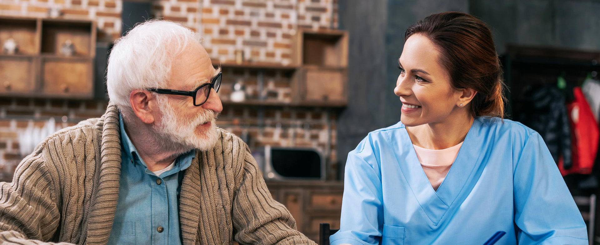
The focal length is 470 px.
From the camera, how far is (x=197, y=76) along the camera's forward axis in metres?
1.32

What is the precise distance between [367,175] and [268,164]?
2.70 m

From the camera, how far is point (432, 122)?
143 cm

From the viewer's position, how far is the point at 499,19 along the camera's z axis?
14.3 feet

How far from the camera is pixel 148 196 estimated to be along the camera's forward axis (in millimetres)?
1336

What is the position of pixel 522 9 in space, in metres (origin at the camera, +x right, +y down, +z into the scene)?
(2.12, -1.07, 4.43)

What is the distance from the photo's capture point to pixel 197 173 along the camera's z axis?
4.58 feet

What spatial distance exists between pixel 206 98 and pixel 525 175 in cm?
93

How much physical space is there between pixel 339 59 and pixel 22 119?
9.53 ft

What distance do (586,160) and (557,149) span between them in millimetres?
279

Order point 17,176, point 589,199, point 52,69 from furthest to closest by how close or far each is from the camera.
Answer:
point 52,69 → point 589,199 → point 17,176

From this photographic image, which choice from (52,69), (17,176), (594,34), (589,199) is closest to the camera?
(17,176)

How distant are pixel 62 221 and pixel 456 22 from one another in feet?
4.02

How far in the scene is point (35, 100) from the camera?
163 inches

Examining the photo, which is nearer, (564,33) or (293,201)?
(293,201)

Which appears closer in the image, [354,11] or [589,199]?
[589,199]

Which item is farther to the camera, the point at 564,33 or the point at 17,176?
the point at 564,33

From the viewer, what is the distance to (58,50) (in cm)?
413

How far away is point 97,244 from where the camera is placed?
1209 millimetres

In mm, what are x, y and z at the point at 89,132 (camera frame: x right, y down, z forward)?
(-601, 29, 1332)

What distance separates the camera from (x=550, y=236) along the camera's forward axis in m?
1.22

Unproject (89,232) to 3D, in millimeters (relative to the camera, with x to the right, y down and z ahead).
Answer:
(-545, 286, 1208)

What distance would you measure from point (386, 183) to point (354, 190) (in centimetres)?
10
